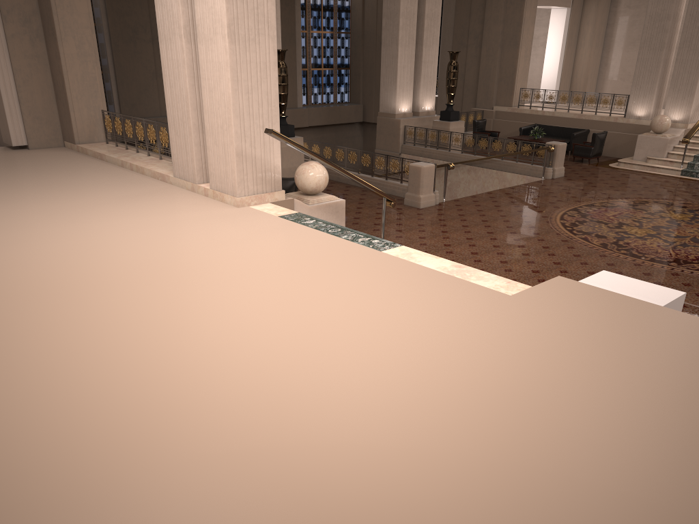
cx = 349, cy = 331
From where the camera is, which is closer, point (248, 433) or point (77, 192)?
point (248, 433)

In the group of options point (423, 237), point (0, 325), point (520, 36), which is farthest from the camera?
point (520, 36)

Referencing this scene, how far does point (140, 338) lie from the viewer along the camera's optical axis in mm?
4259

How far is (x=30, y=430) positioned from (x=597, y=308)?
412 centimetres

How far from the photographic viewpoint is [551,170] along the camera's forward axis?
48.0 ft

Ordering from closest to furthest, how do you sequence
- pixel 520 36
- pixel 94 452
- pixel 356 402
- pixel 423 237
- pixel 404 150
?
pixel 94 452 < pixel 356 402 < pixel 423 237 < pixel 404 150 < pixel 520 36

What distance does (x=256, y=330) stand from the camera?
4.40m

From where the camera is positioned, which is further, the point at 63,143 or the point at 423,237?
the point at 63,143

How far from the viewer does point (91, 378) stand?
12.3 feet

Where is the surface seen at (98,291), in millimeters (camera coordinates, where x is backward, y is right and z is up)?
(-5046, -2105, 330)

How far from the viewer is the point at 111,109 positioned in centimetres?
1913

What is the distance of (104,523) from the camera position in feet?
8.56

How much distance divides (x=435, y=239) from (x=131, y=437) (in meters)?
7.52

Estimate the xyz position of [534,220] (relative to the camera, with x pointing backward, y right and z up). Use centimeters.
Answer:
(-1114, 342, 206)

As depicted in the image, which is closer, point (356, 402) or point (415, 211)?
point (356, 402)

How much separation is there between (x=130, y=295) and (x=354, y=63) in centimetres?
2275

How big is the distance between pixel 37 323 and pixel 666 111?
1748cm

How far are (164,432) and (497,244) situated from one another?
7.56m

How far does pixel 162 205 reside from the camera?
7.76m

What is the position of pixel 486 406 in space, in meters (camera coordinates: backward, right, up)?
(-3.50, 0.80, -0.44)

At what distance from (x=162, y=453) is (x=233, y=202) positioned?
5.26 m

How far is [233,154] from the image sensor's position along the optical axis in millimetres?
7477

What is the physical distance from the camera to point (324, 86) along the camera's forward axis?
24.6 m
